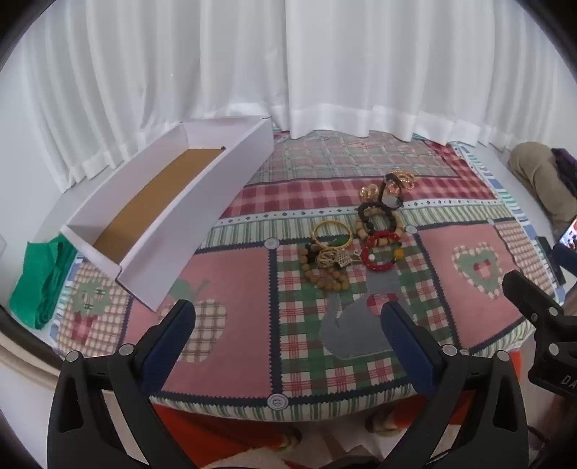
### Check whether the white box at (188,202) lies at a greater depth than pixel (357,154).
No

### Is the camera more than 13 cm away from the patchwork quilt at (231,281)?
Yes

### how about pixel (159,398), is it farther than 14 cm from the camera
Yes

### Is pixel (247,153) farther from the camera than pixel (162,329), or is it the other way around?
Pixel (247,153) is further.

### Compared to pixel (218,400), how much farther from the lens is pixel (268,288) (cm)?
Looks like 10.0 cm.

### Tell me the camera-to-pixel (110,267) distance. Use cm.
It's 21.4 cm away.

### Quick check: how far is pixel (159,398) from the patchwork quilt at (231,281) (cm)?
About 20.0 cm, straight-line.

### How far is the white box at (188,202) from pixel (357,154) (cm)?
Looks like 42.6 cm.

